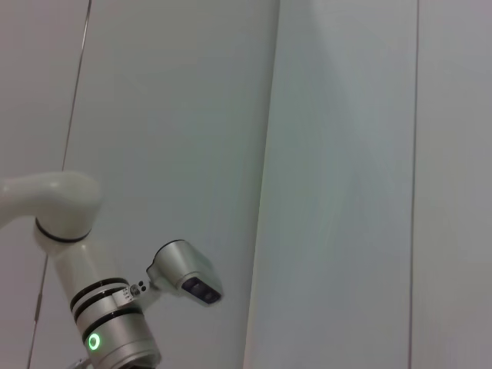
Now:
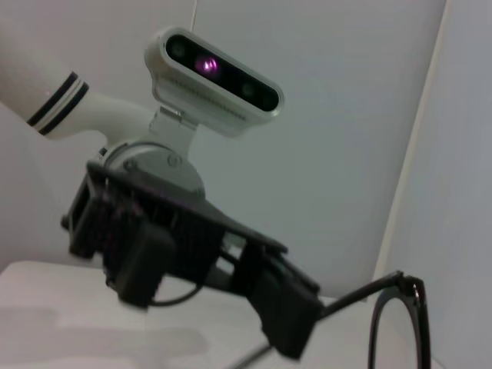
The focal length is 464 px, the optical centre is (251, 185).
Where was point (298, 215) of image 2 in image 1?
[172, 339]
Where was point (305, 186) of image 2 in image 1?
[175, 311]
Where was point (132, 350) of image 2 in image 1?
out of view
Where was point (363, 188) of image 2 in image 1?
[225, 305]
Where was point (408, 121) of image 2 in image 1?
[252, 245]
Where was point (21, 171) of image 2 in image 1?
out of view
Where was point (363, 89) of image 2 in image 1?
[214, 222]
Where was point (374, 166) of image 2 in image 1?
[232, 284]
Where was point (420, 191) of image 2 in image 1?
[270, 300]
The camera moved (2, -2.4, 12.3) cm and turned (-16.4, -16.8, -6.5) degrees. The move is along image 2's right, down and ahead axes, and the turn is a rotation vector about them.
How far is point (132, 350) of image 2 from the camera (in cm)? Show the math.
In image 1: out of view, so can't triangulate
Depth by eye ≈ 44.2 cm
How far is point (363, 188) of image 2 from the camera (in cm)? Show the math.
In image 1: (225, 305)
Lens distortion: small
With the camera's turn undone = (225, 305) rotated by (16.4, 16.8, 6.5) degrees = (357, 174)
Disparity in y = 174 − 188 = -14 px
Pixels from centre = 174 − 185 = -11 px
Depth = (focal length × move down − pixels from centre × move ahead) / disparity = (464 × (-2.4) − (-11) × 12.3) / (-14) = (-1113.6 − (-135.3)) / (-14) = -978.3 / (-14) = 69.9 cm
